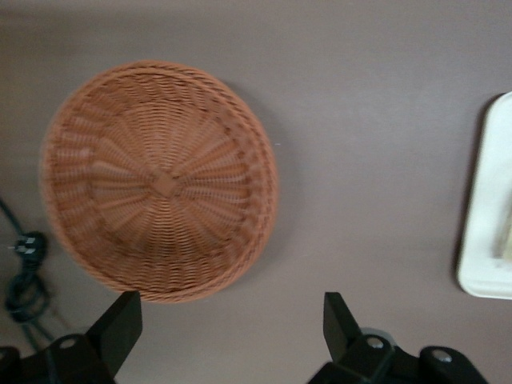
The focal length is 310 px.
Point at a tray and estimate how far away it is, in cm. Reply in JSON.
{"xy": [488, 216], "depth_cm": 39.9}
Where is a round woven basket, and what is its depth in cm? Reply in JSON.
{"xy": [160, 180], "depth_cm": 40.4}
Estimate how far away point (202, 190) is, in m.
0.41
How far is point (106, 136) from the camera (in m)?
0.41
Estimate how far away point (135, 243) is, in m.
0.43
